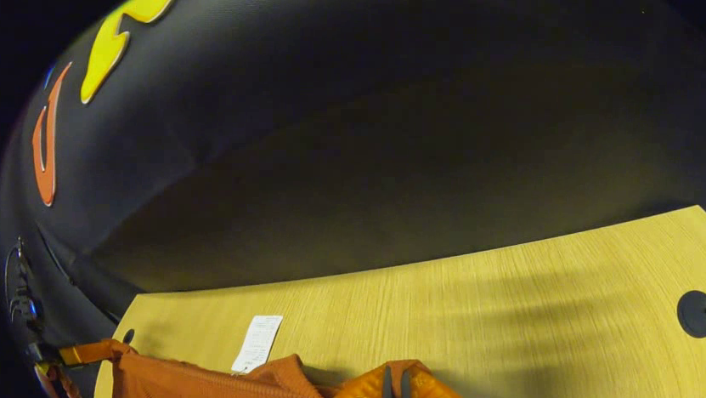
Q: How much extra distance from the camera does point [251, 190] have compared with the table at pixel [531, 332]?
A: 7.5 centimetres.
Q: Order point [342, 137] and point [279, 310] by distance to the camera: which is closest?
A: Point [342, 137].
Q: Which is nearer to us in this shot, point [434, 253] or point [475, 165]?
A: Point [475, 165].
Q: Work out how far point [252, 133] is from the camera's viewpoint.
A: 19.1 centimetres.
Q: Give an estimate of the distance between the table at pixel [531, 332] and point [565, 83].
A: 21.6 centimetres.
